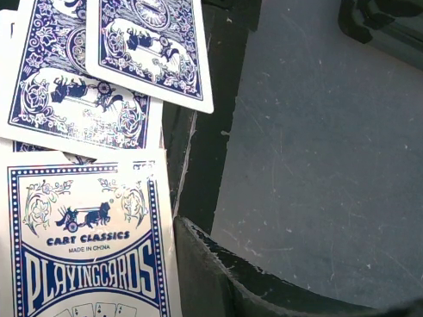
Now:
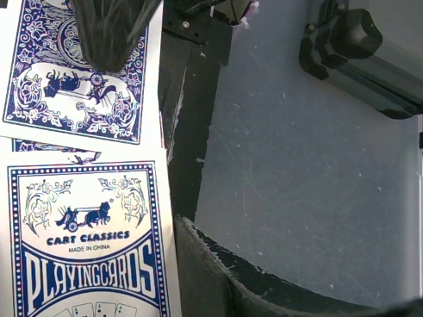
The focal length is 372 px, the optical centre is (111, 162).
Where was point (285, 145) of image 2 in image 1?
[320, 115]
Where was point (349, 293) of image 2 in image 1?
[388, 273]
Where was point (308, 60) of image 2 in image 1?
[349, 22]
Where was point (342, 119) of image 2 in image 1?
[387, 86]
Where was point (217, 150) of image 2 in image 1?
[244, 122]
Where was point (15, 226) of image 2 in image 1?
moved
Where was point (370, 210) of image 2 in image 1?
[417, 185]
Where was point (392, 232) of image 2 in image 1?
out of view
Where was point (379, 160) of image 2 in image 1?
out of view
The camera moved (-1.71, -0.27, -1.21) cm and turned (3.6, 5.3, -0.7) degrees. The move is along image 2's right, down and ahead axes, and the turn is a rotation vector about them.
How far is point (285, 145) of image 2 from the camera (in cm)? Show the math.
Same point in image 1: (320, 115)
Lens distortion: small
Corrected for the turn = (320, 115) rotated by (-3.6, -5.3, 0.7) degrees = (276, 142)
Shift in x = 276 - 285 = -9 px, too small to triangulate
Depth by eye: about 52.1 cm
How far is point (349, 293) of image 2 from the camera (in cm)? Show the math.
Same point in image 1: (388, 273)
Lens distortion: small
Corrected for the turn = (388, 273) rotated by (-3.6, -5.3, 0.7) degrees = (341, 294)
Shift in x = 341 - 349 = -8 px, too small to triangulate
Depth by eye: about 50.7 cm
